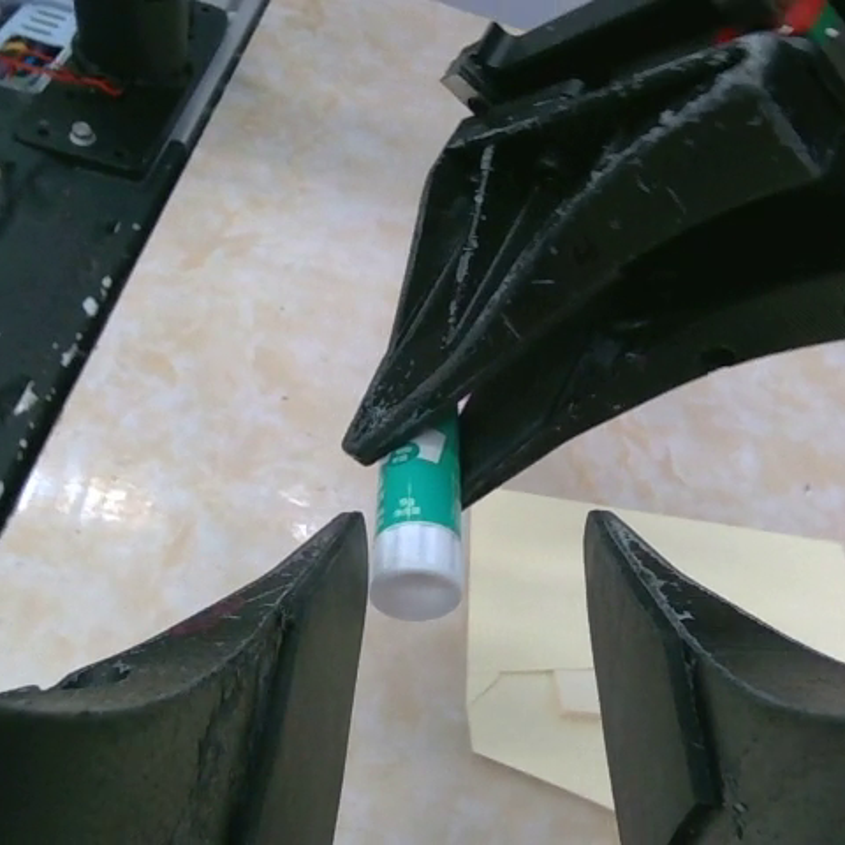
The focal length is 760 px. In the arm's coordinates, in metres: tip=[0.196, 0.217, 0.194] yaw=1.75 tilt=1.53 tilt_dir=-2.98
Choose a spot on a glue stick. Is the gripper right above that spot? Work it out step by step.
Glue stick: at (416, 588)
Spot straight below the gripper: (460, 557)
Gap right in the image ≈ -0.007 m
Gap up in the image ≈ -0.006 m
Image right, in the arm's axes = (cos(yaw), sin(yaw)) = (cos(1.75), sin(1.75)) = (-0.178, 0.984)
Image up, in the arm's axes = (-sin(yaw), cos(yaw)) = (-0.984, -0.178)
Move = gap right · image right + gap up · image up = -0.007 · (-0.178, 0.984) + (-0.006) · (-0.984, -0.178) = (0.007, -0.006) m
Goal = tip + move = (0.196, 0.217) + (0.007, -0.006) = (0.203, 0.211) m
Distance to move = √(0.007² + (-0.006)²) = 0.009 m
Lined up (within 0.02 m)? 0.009 < 0.02, so yes
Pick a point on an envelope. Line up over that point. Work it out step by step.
Envelope: at (778, 573)
Spot straight below the gripper: (460, 557)
Gap right in the image ≈ 0.229 m
Gap up in the image ≈ 0.112 m (measured parallel to the ground, though from here the point appears below the landing spot)
Image right, in the arm's axes = (cos(yaw), sin(yaw)) = (cos(1.75), sin(1.75)) = (-0.178, 0.984)
Image up, in the arm's axes = (-sin(yaw), cos(yaw)) = (-0.984, -0.178)
Move = gap right · image right + gap up · image up = 0.229 · (-0.178, 0.984) + 0.112 · (-0.984, -0.178) = (-0.151, 0.205) m
Goal = tip + move = (0.196, 0.217) + (-0.151, 0.205) = (0.045, 0.422) m
Distance to move = √((-0.151)² + 0.205²) = 0.255 m
Lined up to begin with (within 0.02 m)? 0.255 ≥ 0.02, so no
